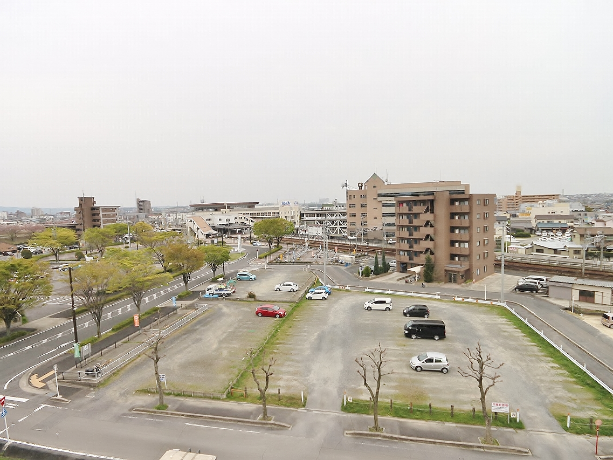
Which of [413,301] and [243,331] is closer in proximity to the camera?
[243,331]

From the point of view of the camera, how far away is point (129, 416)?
15.4 metres

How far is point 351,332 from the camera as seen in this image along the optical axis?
2499cm

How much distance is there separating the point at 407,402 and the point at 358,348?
21.0 ft

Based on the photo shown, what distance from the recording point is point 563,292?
108ft

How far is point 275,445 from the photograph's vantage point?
515 inches

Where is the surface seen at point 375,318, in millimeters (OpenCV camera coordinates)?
(5788, 7507, 27937)

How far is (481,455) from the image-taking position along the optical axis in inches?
485

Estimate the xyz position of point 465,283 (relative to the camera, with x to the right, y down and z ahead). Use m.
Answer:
(19.20, 6.50, 40.23)

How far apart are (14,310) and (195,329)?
1412cm

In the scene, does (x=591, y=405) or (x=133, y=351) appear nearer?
(x=591, y=405)

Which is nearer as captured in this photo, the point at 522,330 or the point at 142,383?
the point at 142,383

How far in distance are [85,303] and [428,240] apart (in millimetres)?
37267

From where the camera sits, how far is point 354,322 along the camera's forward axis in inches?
1068

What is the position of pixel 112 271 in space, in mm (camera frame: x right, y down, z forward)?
(-15197, 3292, 26024)

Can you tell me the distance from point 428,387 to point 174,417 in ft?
41.1

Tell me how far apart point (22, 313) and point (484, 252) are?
49.4m

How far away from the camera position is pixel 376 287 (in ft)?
127

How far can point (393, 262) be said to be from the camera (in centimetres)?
5199

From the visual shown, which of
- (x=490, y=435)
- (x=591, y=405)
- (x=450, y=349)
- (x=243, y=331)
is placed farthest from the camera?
(x=243, y=331)

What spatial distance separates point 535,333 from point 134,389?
2637 centimetres

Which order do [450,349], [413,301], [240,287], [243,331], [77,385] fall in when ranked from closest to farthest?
[77,385]
[450,349]
[243,331]
[413,301]
[240,287]

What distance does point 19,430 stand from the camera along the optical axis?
14.6 metres
